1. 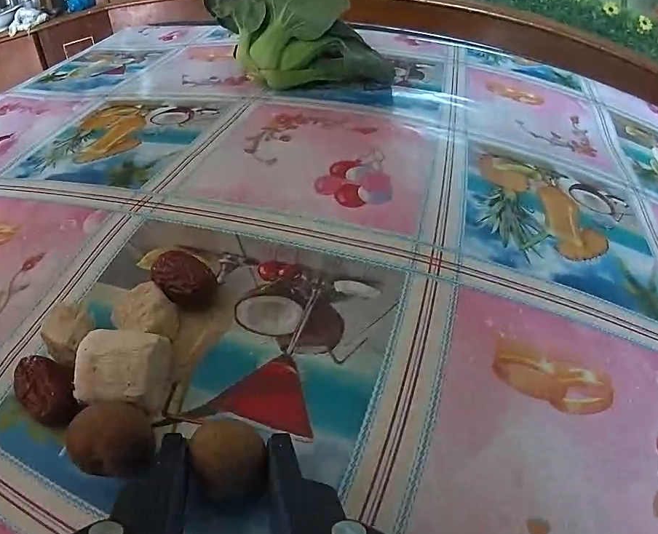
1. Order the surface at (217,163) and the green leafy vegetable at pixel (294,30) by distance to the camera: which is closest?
That's the surface at (217,163).
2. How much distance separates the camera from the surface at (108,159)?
Around 9.6 inches.
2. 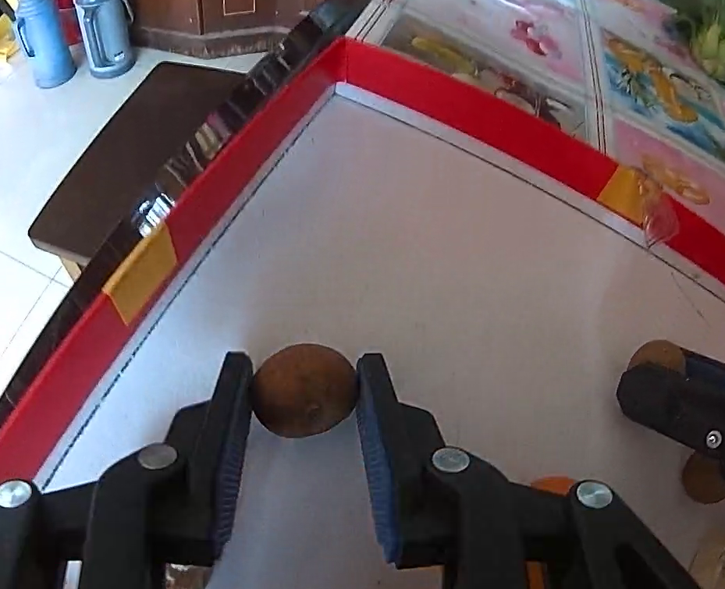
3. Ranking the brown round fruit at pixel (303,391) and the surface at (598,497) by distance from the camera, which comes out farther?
The farther one is the brown round fruit at pixel (303,391).
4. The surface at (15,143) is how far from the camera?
Looks like 41.3 inches.
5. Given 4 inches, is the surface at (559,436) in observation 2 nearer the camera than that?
no
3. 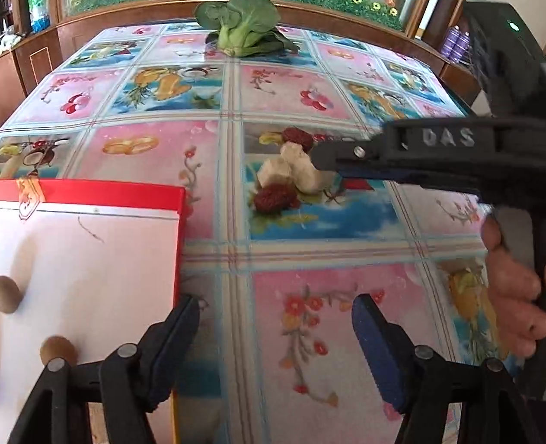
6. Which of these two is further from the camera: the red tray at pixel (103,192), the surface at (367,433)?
It would be the red tray at pixel (103,192).
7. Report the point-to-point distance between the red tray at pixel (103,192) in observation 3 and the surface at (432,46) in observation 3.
Straight line: 66.7 inches.
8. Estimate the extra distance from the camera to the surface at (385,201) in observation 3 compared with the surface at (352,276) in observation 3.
1.8 inches farther.
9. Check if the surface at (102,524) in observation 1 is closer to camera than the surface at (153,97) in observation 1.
yes
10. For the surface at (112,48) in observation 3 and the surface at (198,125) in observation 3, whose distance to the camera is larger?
The surface at (112,48) in observation 3, by depth.
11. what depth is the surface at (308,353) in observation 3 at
I'd estimate 5.0 inches.
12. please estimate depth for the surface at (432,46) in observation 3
Close to 42.2 inches.
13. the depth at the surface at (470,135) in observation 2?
Its depth is about 7.1 inches.
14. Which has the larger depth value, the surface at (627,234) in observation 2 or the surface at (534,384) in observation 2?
The surface at (627,234) in observation 2 lies farther out.
